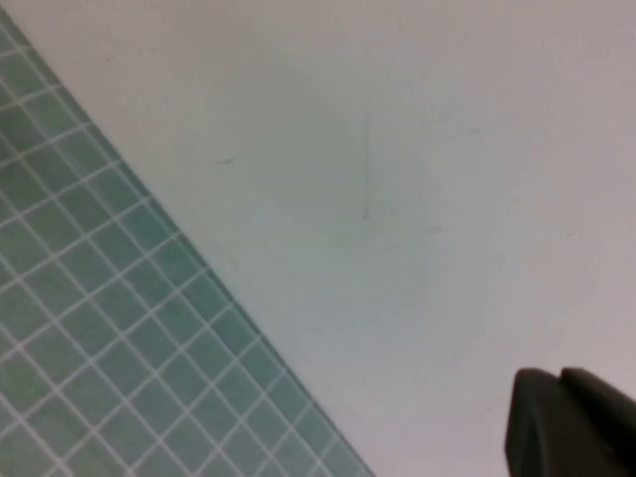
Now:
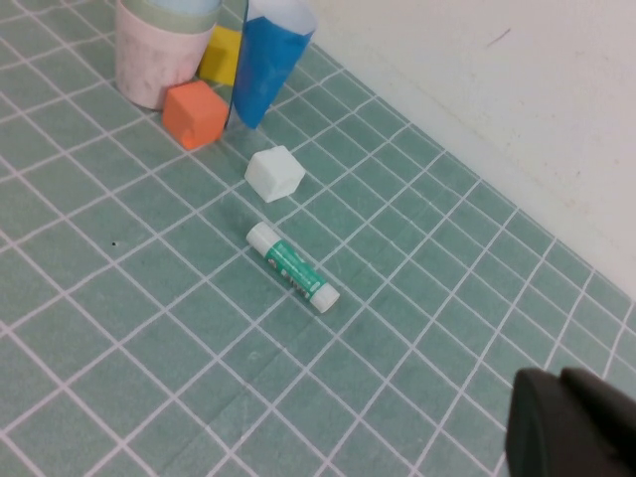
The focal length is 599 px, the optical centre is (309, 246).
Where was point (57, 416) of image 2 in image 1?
out of view
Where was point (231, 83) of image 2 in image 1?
out of view
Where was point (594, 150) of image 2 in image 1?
[304, 298]
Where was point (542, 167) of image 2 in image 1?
[265, 293]
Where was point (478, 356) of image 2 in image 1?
out of view
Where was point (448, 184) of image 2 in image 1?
[178, 290]
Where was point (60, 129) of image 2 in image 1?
out of view
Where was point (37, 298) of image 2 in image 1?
out of view
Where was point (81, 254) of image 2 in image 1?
out of view
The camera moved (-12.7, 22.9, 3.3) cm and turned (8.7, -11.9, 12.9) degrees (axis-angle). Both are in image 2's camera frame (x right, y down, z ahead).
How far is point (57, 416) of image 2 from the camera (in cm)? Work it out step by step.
Same point in image 1: out of view, so can't triangulate
Depth: about 34.3 cm
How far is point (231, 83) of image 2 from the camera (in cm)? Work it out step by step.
Same point in image 1: out of view, so can't triangulate
Depth: about 58.0 cm
